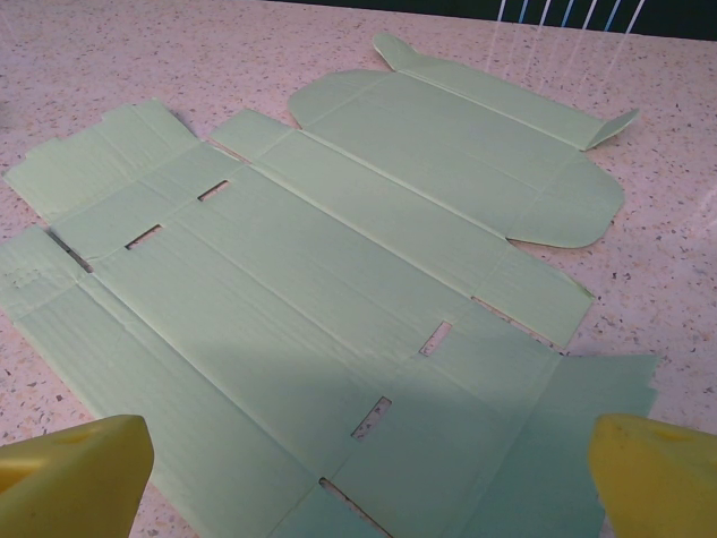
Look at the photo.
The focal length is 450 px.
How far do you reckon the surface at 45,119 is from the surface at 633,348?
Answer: 0.361 metres
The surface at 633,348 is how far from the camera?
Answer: 0.189 metres
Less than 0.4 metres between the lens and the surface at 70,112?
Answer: yes
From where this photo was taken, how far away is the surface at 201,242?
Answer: 0.222 metres
